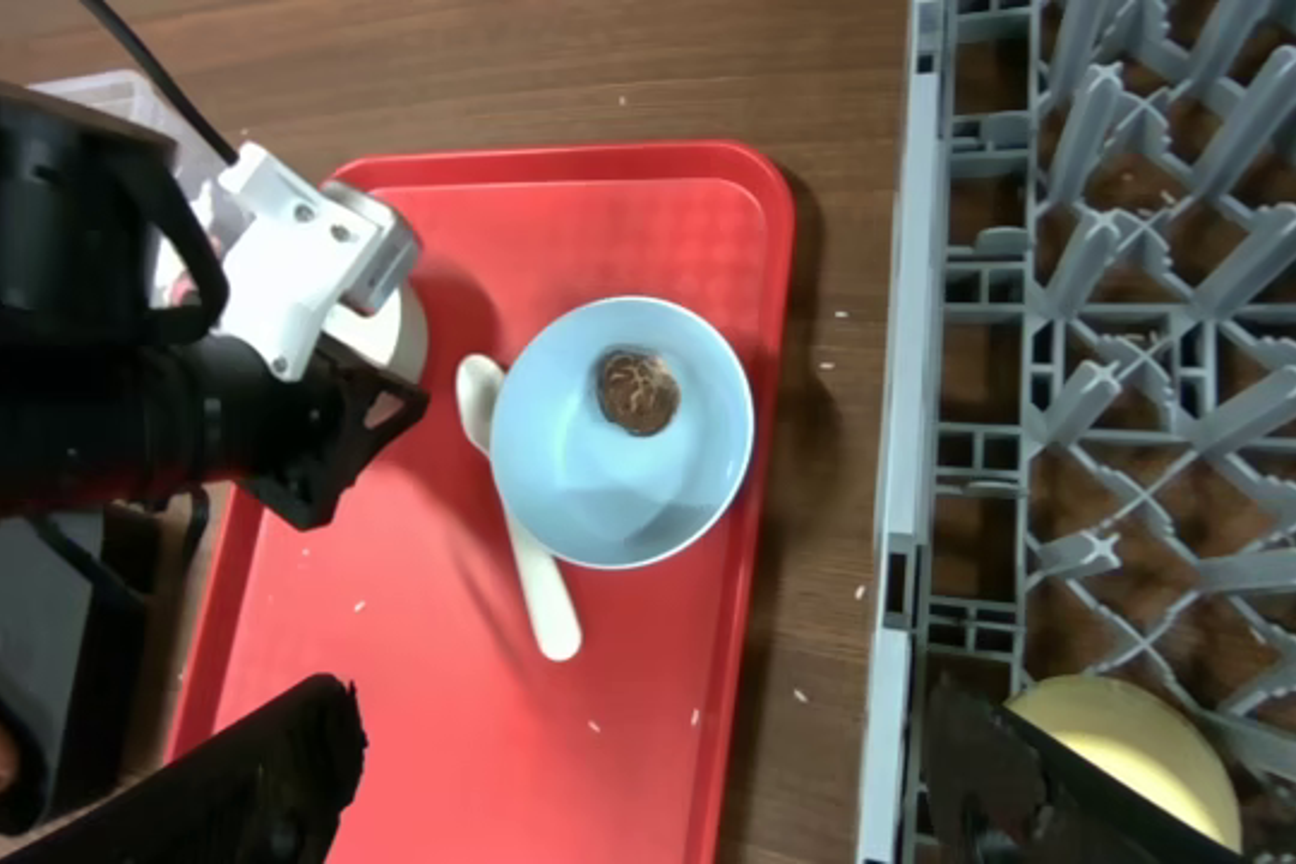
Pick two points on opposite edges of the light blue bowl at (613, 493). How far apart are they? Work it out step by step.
True size ≈ 11.9 cm
Edges: (527, 527), (719, 335)
Apparent size = √((719 − 527)² + (527 − 335)²) = 272 px
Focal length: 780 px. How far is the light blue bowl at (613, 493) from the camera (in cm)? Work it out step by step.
Distance = focal length × true size / apparent size = 780 × 11.9 / 272 = 34.1 cm
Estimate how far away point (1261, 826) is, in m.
0.265
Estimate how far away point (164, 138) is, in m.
0.230
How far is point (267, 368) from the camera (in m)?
0.288
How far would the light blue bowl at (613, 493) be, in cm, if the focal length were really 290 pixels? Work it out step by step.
Distance = focal length × true size / apparent size = 290 × 11.9 / 272 = 12.7 cm
